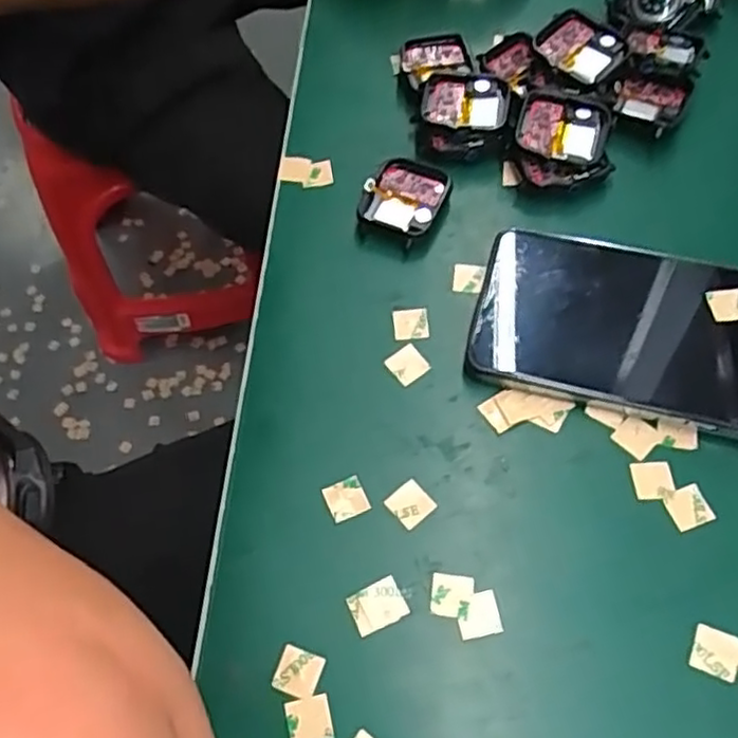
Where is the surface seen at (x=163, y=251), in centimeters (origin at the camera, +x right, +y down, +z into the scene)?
(-34.9, -20.0, 122.7)

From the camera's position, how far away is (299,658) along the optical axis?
26.2cm

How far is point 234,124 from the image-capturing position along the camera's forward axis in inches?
28.13

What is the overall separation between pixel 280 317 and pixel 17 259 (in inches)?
44.07

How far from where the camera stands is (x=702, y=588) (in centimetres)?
26.8

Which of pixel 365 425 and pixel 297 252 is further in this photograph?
pixel 297 252

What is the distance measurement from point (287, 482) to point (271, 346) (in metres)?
0.07

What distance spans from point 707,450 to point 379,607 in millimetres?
146

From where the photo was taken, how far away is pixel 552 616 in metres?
0.27

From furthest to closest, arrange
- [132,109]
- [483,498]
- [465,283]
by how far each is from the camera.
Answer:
[132,109] → [465,283] → [483,498]

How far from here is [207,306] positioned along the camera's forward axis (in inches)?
41.81

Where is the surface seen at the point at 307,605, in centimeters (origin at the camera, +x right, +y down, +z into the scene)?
(-2.3, 8.9, 27.0)

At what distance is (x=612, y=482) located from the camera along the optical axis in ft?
0.95

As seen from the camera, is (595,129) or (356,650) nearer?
(356,650)

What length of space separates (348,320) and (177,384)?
0.85m

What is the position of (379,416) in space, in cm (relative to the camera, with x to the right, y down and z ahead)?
(0.4, 2.0, 30.7)

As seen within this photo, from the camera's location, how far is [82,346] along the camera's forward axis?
1.17 metres

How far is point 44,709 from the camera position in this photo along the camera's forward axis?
0.403ft

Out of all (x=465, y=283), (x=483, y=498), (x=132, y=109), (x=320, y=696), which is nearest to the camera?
(x=320, y=696)

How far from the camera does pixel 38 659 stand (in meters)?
0.13

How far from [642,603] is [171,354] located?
38.69 inches

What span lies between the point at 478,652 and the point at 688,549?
0.09 metres

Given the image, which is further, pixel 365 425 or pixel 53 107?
pixel 53 107
